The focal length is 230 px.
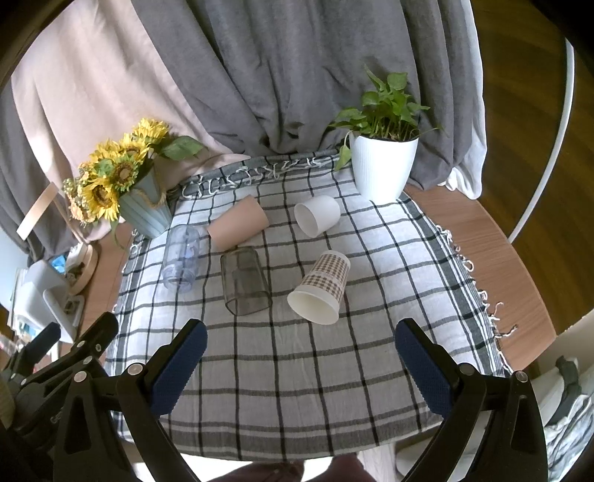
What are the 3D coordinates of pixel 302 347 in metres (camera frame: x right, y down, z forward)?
(0.002, 0.133, 0.307)

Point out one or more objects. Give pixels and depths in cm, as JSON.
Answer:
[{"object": "checked cloth", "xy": [297, 371], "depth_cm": 28.5}]

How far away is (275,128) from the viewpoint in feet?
1.62

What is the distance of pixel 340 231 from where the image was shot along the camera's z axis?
431 mm

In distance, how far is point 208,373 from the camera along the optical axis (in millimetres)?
291

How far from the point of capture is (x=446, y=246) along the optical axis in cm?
36.8

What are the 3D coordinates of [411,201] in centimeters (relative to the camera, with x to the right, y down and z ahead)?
(24.5, -11.7, 45.5)

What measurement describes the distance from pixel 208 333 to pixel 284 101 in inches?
19.56

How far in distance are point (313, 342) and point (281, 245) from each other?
194mm

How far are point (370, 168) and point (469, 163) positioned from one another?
0.960 feet

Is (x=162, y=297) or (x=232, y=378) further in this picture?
(x=162, y=297)

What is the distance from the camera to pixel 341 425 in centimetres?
22.9

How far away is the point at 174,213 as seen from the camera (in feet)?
1.80

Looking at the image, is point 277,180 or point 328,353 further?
point 277,180

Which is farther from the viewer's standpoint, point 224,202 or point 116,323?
point 224,202

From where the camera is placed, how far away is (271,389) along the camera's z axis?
271 mm

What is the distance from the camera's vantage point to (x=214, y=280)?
39.7 cm

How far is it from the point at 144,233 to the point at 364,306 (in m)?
0.53
